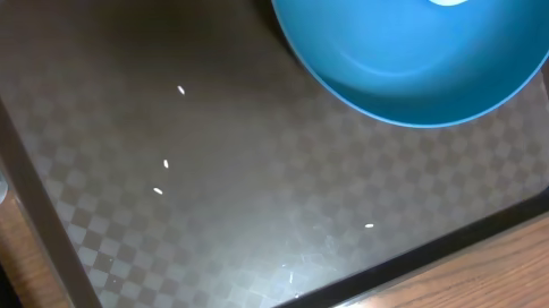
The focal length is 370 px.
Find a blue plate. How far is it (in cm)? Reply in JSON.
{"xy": [424, 62], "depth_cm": 27.6}
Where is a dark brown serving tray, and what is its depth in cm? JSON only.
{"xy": [234, 204], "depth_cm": 27.2}
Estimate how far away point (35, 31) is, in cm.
24.3
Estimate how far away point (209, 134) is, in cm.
26.4
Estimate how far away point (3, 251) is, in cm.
25.7
